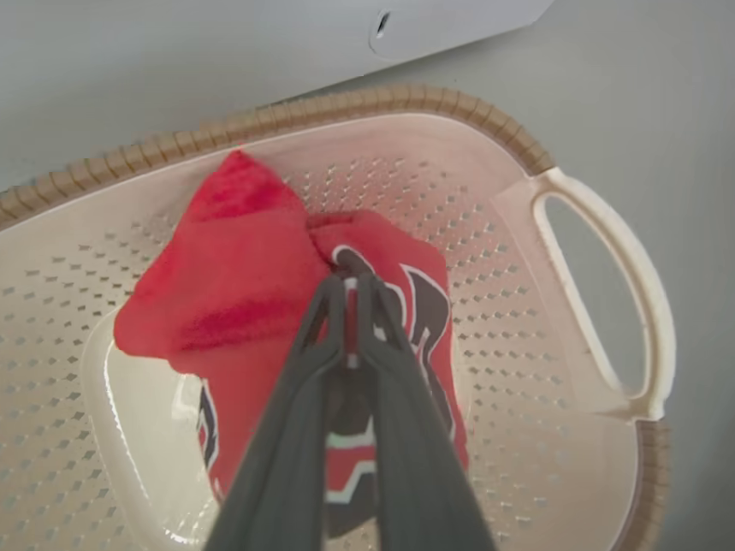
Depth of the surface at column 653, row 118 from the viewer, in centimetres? 38.4 cm
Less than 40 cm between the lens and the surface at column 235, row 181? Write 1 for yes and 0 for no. 1
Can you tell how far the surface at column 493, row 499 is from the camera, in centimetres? 24.6 cm
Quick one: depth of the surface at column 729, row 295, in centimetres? 38.1 cm
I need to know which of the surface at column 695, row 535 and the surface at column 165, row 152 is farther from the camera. the surface at column 695, row 535
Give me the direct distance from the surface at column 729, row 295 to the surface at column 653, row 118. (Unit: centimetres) 17.4 cm
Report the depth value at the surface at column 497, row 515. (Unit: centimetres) 23.4 cm
